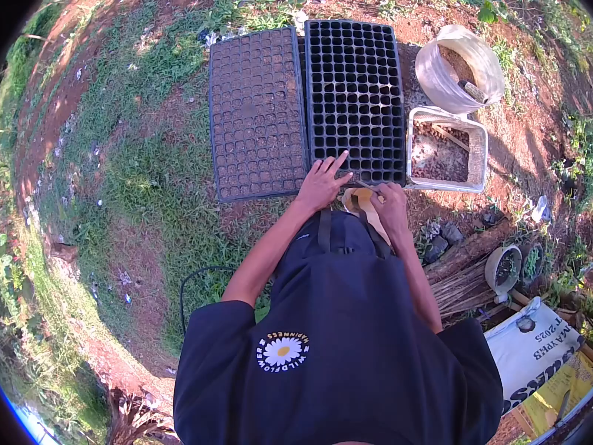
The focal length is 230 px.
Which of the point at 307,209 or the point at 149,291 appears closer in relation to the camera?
the point at 307,209

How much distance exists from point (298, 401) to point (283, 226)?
35.1 cm

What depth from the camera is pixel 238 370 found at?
0.205m

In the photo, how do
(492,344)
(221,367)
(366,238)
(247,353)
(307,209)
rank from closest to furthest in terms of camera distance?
(221,367)
(247,353)
(366,238)
(307,209)
(492,344)

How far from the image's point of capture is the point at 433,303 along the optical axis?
1.259 ft

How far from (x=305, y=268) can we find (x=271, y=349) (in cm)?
16.0

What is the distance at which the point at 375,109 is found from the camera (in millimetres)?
568

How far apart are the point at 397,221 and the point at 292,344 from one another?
0.349 m

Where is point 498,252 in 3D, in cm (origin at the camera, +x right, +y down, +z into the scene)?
(129.9, 19.1, 102.6)

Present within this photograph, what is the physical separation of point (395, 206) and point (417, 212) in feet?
3.302

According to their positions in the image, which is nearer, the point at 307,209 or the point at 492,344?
the point at 307,209

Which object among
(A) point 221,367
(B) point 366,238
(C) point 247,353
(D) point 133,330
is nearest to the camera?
(A) point 221,367

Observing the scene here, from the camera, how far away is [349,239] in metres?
0.424

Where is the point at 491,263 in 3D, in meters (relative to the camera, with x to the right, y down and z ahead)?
(1.184, 0.252, 0.987)

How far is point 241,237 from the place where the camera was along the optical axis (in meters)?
1.478

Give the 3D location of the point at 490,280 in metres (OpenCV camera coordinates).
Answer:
(1.268, 0.382, 1.056)

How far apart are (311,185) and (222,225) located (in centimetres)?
112.3

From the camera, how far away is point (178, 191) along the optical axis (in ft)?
4.728

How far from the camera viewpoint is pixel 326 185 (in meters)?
0.531

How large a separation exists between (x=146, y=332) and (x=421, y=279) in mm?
2660

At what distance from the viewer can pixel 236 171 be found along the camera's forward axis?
621 millimetres

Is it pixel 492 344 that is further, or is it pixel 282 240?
pixel 492 344

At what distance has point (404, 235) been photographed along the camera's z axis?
1.514 ft
